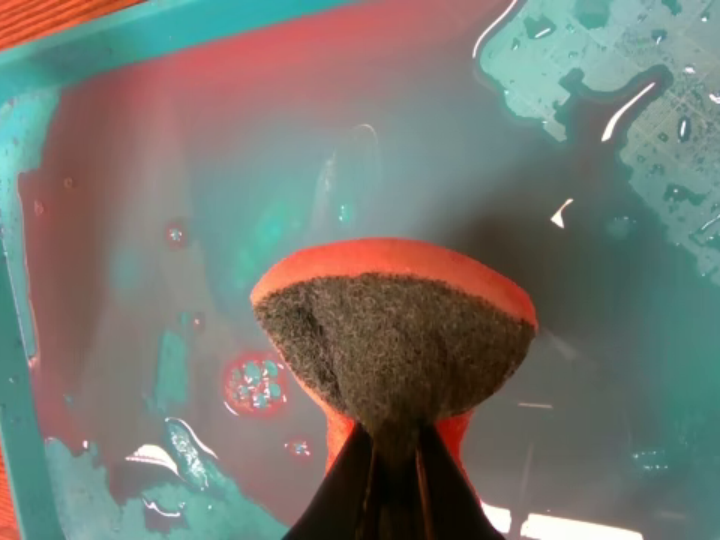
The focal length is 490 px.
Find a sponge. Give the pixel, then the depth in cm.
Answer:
(396,338), 8.9 cm

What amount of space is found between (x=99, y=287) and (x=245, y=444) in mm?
110

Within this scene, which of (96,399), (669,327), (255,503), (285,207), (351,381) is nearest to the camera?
(351,381)

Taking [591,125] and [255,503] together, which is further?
[255,503]

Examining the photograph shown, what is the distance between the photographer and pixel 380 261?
0.095 meters

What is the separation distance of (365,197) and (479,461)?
10.5cm

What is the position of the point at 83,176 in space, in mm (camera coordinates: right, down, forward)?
(-135, -46, 246)

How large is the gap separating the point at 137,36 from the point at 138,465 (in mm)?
209

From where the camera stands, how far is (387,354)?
0.088 metres

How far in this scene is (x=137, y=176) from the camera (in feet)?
0.752

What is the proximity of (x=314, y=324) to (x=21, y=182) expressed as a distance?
0.250 metres

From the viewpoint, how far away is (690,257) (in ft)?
0.441

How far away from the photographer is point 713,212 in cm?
13.0

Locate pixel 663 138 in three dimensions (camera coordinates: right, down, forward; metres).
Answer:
(0.087, -0.038, 0.133)

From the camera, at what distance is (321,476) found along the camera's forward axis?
0.209m

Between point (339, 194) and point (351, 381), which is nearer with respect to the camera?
point (351, 381)

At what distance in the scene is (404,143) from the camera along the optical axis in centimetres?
16.9

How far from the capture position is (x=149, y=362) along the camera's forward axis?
9.69 inches
